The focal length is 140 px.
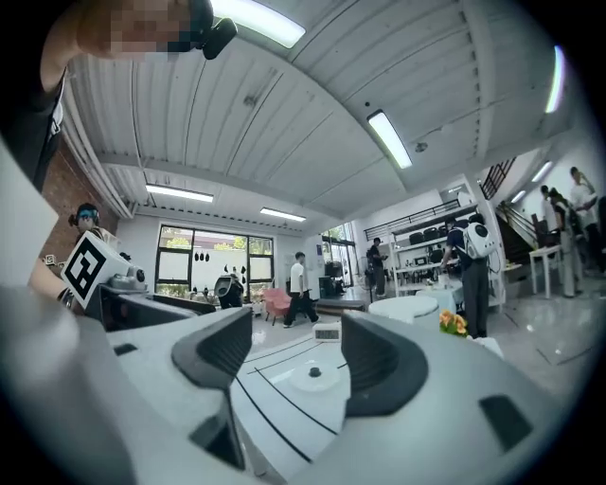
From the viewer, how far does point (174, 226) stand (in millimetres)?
3214

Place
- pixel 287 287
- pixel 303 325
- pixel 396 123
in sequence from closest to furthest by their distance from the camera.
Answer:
pixel 396 123, pixel 303 325, pixel 287 287

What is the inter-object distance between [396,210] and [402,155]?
5.530 m

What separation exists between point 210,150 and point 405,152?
8.789ft

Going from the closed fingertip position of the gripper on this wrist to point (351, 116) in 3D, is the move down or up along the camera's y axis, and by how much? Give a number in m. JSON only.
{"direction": "up", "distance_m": 1.417}

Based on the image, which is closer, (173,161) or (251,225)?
(173,161)

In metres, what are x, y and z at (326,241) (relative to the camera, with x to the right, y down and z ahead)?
(1.184, -0.049, 5.532)

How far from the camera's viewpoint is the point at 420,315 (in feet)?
0.513

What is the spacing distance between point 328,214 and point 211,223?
317.8 centimetres

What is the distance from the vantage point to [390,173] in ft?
7.643

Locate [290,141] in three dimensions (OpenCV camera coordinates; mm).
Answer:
(-78, -1378, 1719)

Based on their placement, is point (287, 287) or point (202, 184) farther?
point (287, 287)

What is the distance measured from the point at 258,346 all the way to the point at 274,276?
2.660 meters

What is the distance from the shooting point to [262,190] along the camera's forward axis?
8.602ft

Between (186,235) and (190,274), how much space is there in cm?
107.7

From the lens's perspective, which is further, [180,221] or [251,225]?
[251,225]

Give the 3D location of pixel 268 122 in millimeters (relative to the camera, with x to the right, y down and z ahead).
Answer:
(-330, -1438, 1408)

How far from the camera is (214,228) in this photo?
3772 mm

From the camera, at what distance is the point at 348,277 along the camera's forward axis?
5.440m

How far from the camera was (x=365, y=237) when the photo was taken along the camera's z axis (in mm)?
5618

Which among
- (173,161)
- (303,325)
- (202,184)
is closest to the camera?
(173,161)

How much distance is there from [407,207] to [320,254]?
4760 mm

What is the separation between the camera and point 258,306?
416.0 centimetres

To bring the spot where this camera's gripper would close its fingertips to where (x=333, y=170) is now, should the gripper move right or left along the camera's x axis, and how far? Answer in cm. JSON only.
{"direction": "right", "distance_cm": 67.6}

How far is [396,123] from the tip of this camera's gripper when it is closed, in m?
2.453

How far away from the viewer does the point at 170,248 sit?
3.096 m

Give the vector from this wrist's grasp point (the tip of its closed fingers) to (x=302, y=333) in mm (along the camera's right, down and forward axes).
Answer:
(137, 1756, 2436)
